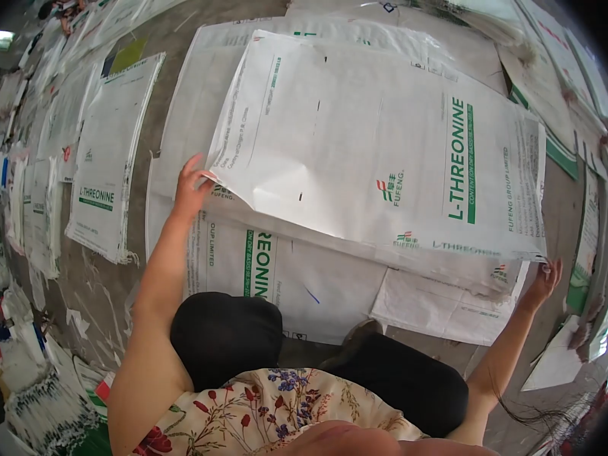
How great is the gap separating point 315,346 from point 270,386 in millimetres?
455

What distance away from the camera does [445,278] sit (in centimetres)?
55.4

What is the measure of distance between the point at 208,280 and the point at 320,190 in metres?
0.443

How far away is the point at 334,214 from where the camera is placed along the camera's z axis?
56.5cm

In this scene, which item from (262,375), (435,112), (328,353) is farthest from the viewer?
(328,353)

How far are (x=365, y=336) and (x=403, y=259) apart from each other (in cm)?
23.9

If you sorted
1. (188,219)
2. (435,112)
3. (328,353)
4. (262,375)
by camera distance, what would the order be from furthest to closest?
(328,353), (435,112), (188,219), (262,375)

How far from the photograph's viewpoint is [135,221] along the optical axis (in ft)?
2.341

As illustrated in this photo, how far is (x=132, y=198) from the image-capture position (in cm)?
71.0

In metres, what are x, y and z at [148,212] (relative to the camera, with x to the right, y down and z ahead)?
(-0.546, -0.063, 0.696)

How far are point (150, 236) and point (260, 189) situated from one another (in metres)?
0.476

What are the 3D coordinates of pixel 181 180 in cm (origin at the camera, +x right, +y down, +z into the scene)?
(-27.7, -11.2, 47.3)

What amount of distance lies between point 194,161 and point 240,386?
18.31 inches

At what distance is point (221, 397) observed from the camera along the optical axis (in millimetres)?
193

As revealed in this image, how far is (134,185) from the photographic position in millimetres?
708

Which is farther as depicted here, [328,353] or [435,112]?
[328,353]

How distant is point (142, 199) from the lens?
0.702 metres

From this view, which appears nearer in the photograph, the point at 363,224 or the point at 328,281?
the point at 363,224

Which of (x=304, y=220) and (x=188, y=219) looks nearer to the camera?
(x=188, y=219)

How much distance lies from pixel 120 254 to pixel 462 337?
1271 millimetres

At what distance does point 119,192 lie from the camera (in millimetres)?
693

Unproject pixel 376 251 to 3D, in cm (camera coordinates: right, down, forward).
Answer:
(17.9, 5.6, 55.8)

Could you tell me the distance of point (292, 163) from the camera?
0.572 meters
